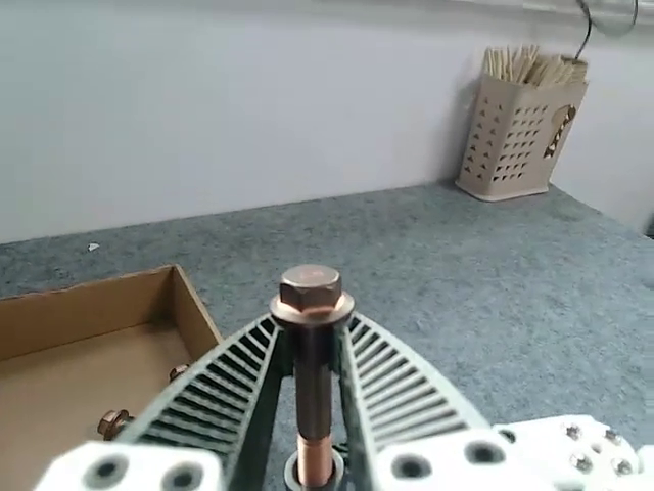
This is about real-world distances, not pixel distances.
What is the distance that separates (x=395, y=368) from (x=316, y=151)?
0.486 metres

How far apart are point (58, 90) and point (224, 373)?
1.304 feet

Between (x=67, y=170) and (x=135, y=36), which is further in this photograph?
(x=67, y=170)

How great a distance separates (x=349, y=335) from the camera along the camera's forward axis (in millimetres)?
110

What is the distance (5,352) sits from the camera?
319 mm

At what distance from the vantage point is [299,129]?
53.2 centimetres

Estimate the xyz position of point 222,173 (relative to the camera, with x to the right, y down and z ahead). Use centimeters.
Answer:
(-11.6, -8.1, 51.4)

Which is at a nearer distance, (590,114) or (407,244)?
(407,244)

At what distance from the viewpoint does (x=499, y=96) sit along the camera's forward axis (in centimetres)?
59.7

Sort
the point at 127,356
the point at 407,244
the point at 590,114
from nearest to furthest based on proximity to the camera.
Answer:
the point at 127,356 → the point at 407,244 → the point at 590,114

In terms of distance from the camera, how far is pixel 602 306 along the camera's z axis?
0.476m

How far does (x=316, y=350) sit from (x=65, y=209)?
1.393 feet

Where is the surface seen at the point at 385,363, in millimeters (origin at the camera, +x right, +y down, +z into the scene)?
(12, 25, 97)

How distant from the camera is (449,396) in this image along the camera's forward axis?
87mm

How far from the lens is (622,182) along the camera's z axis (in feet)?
3.046

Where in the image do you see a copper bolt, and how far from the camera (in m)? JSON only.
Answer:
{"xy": [312, 378], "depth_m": 0.120}

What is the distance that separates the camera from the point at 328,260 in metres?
0.483

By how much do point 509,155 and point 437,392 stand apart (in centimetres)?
60.6
